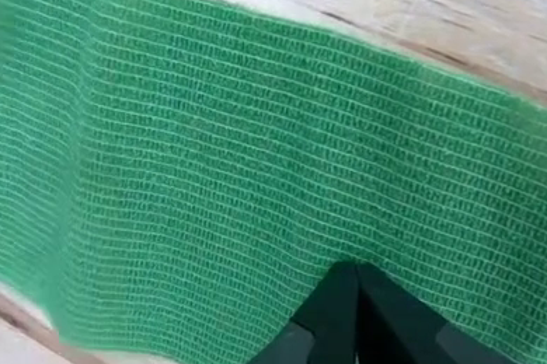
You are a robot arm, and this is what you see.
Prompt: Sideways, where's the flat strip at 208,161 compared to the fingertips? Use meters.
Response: 0.036m left

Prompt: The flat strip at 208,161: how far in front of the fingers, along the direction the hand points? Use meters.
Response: 0.011m

